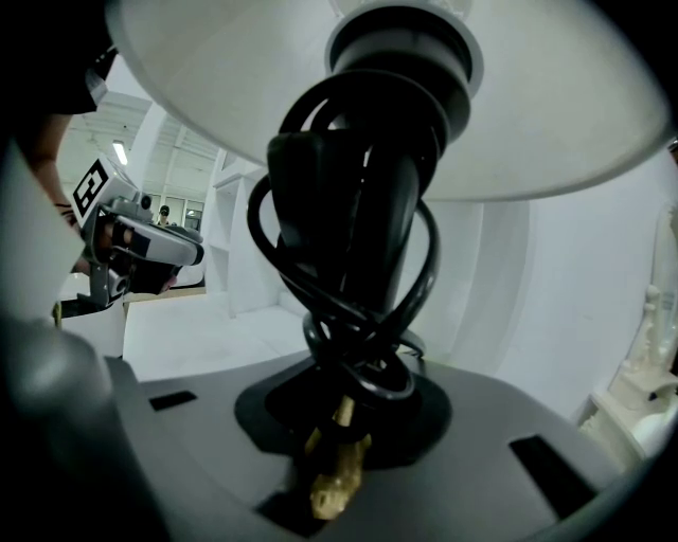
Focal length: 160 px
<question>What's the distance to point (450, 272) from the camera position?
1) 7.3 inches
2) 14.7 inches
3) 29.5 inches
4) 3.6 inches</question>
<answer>2</answer>
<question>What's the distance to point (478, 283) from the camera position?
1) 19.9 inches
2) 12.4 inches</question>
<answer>2</answer>
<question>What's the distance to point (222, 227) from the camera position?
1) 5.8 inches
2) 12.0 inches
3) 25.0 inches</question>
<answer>3</answer>
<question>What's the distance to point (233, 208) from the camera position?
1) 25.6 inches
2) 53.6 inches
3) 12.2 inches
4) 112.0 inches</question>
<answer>1</answer>
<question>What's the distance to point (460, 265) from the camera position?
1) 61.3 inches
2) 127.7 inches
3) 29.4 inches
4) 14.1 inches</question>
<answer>4</answer>
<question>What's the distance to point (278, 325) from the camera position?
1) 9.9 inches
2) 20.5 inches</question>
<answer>2</answer>
